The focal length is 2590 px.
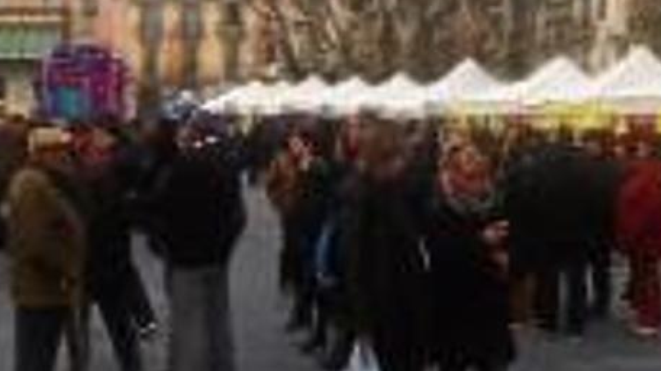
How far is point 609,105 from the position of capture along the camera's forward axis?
3030 cm

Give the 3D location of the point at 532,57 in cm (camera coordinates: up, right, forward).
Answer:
(283, 446, 5730)

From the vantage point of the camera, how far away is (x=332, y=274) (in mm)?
14449

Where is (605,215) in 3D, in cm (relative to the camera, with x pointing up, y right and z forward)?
(-23, 208, 1968)

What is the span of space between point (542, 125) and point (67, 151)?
2285 cm

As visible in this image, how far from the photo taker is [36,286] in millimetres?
12912

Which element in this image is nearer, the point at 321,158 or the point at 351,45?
the point at 321,158

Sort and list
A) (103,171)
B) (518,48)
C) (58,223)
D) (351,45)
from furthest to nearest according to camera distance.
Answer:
(351,45), (518,48), (103,171), (58,223)

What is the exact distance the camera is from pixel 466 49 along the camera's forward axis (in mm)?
62803

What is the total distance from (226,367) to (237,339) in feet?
15.3

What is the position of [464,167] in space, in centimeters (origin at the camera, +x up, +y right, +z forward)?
(8, 57, 1105)

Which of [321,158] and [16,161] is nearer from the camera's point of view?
[321,158]

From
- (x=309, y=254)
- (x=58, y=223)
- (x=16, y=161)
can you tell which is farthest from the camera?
(x=16, y=161)

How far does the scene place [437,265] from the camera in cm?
1095

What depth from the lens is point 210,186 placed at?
13831 millimetres

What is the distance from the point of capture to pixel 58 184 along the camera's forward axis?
1304 centimetres

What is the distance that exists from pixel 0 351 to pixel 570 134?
11.1m

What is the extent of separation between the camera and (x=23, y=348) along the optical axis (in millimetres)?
12947

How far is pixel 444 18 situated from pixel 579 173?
149 ft

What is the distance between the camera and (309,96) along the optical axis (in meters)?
59.5

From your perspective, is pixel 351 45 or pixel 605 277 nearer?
pixel 605 277

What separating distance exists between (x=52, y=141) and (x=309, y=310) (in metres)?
5.98

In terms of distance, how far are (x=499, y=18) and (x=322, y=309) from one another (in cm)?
4209
